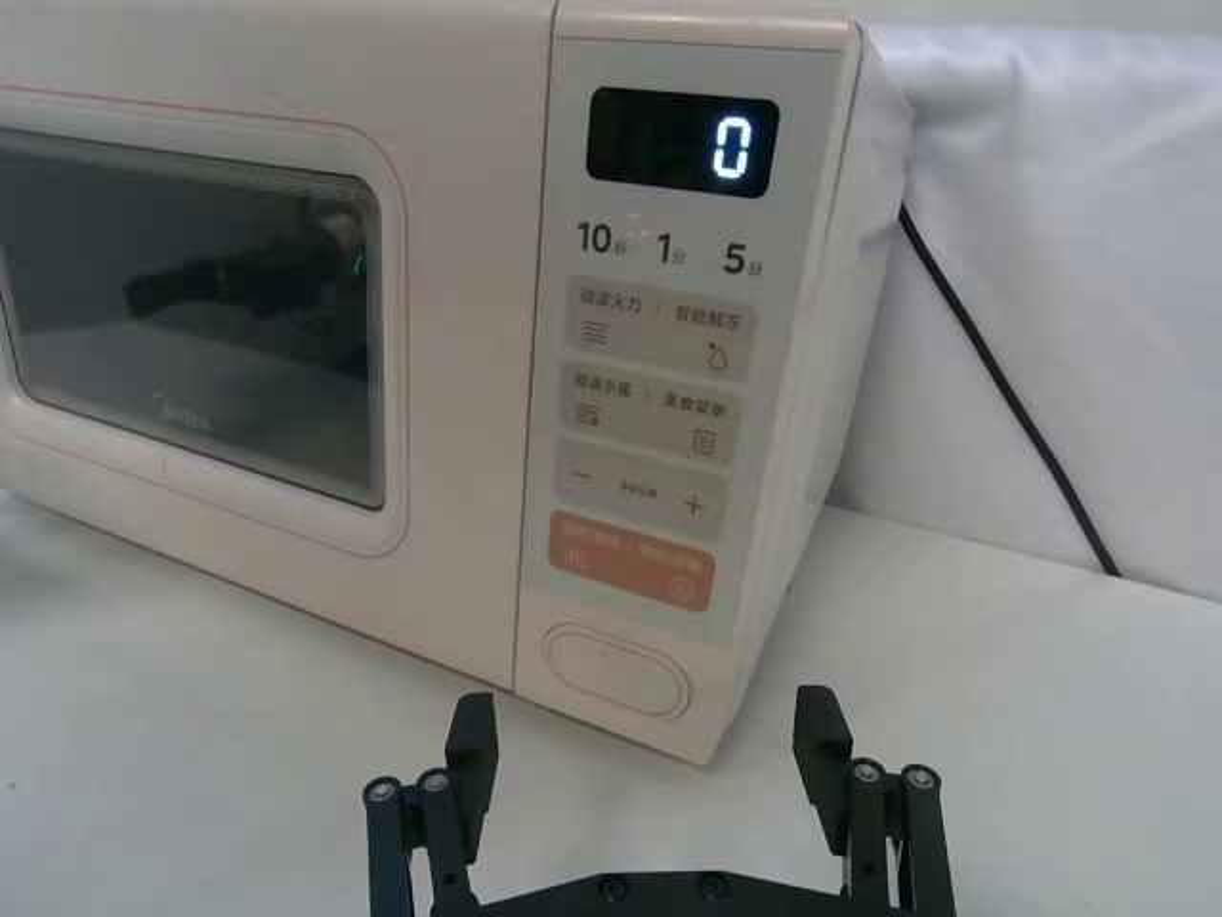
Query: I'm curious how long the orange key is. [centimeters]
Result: Roughly 5.8 centimeters.
